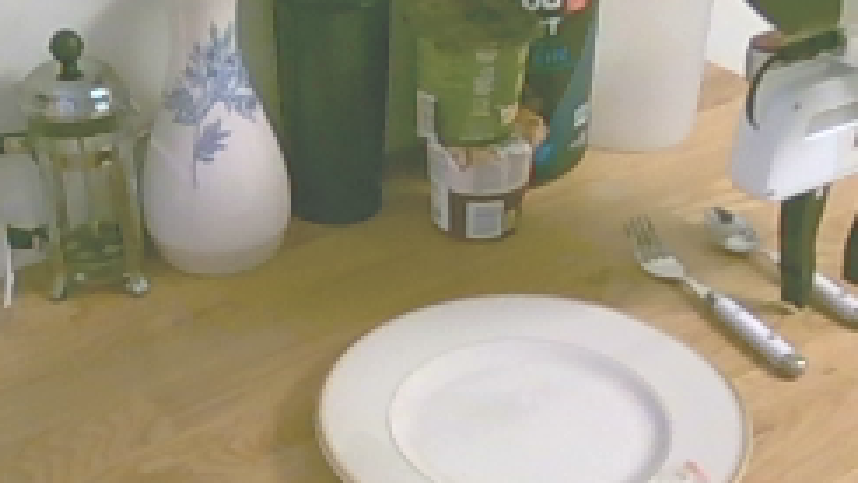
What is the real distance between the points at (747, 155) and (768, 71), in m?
0.052
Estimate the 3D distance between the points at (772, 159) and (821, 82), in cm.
5.3
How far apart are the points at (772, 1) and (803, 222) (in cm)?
21.5
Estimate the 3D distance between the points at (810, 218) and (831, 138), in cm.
6.0
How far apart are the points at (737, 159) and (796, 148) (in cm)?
3.5
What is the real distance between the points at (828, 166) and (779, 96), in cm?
7.3
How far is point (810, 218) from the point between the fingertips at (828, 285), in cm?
8.2
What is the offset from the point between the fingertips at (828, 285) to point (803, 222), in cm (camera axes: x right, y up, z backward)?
-4.0, 3.5, 6.6
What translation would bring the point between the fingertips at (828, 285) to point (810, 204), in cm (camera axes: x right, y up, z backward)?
-3.7, 4.5, 7.1
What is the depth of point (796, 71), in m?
0.831
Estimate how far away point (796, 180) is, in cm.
85.8
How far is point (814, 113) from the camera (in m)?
0.840
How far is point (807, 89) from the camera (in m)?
0.823
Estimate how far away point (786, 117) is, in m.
0.825
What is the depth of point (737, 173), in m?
0.857
